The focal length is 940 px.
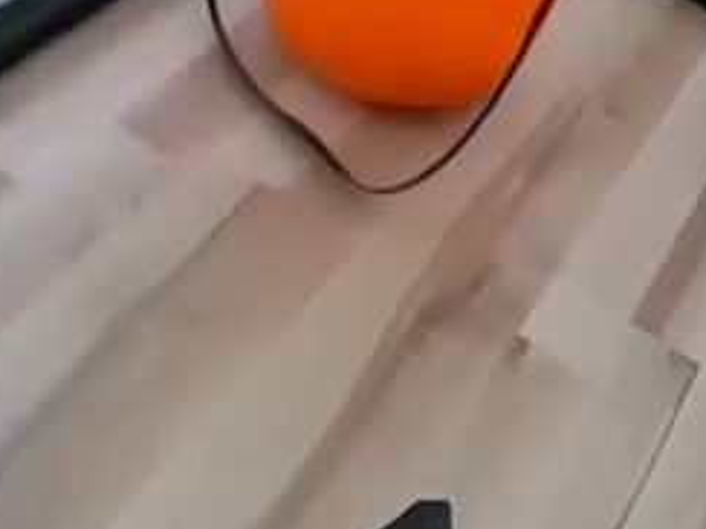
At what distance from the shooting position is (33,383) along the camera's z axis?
0.406m

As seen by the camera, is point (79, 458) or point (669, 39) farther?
point (669, 39)

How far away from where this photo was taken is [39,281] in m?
0.435

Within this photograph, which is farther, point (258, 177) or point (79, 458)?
point (258, 177)

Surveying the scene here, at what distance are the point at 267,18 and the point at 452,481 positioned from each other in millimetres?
288

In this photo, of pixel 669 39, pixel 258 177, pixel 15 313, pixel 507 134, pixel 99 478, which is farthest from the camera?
pixel 669 39

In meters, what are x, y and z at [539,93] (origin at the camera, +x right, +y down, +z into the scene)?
(0.111, -0.100, 0.556)

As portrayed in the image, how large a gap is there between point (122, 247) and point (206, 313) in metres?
0.050

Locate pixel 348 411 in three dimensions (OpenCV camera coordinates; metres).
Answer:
(-0.001, 0.064, 0.413)

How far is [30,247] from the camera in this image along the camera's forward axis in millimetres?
445

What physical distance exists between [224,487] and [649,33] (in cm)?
41.0

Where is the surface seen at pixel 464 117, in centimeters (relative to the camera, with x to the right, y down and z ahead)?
(6.4, -8.1, 53.2)

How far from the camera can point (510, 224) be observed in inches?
19.36

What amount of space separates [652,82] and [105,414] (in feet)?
1.246

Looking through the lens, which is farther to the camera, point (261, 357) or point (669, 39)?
point (669, 39)

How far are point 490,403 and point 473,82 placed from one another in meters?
0.174

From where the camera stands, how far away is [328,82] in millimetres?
530

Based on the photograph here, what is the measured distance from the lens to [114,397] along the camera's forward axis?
405 millimetres

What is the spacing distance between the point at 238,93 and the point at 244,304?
13.2 centimetres

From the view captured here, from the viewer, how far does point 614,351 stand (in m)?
0.451

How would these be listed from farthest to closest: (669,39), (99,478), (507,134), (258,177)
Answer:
(669,39) → (507,134) → (258,177) → (99,478)

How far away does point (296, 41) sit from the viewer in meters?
0.512

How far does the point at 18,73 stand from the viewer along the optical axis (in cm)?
50.4
